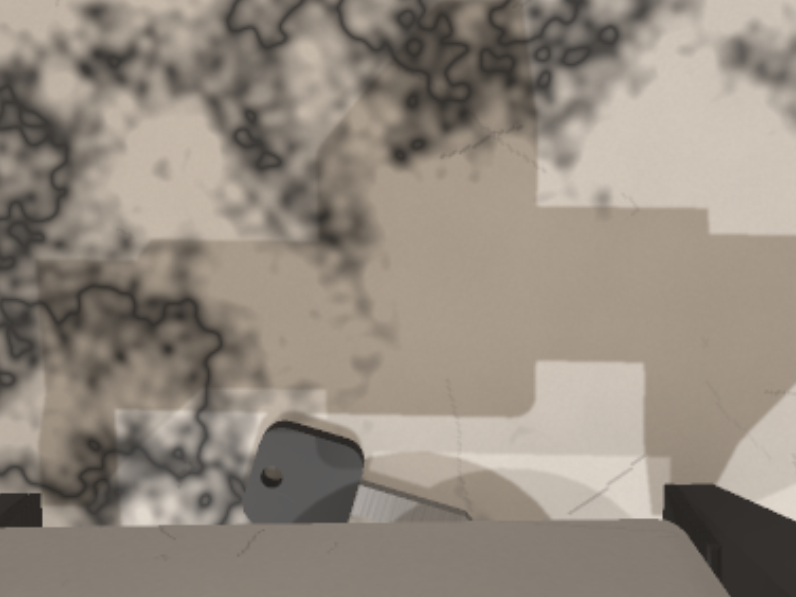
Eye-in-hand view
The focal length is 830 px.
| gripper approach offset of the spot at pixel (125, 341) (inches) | 0.3 |
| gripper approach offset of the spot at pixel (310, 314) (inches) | 0.2 |
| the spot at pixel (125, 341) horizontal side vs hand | left |
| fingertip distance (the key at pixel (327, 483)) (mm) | 8 |
